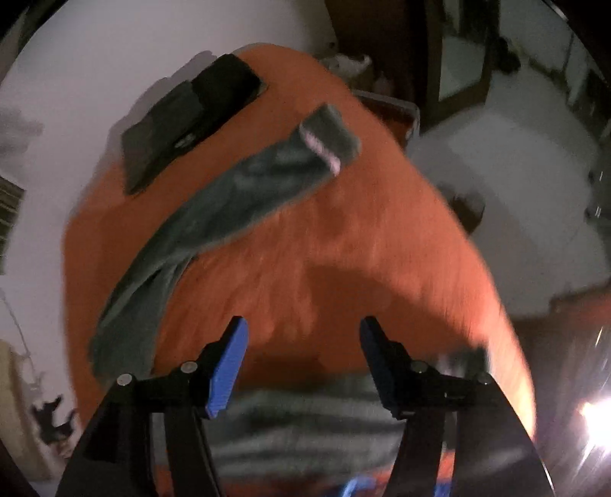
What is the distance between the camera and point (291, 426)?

29.0 centimetres

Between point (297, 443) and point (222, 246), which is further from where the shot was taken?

Point (222, 246)

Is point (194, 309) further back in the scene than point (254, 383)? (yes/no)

Yes

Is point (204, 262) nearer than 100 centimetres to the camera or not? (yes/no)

Yes

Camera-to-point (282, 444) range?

28.1 centimetres

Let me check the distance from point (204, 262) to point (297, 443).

36.3 centimetres

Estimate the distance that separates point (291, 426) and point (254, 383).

9.2 centimetres

